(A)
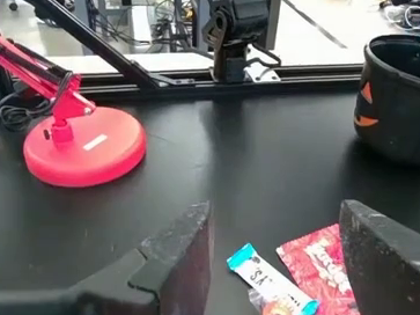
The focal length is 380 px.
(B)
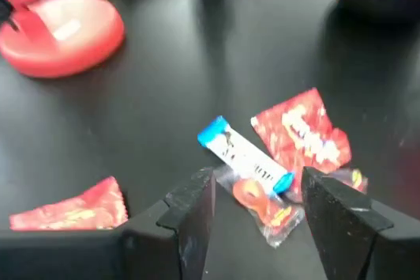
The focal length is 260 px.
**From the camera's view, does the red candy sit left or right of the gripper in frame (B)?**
right

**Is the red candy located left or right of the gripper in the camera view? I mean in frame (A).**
right

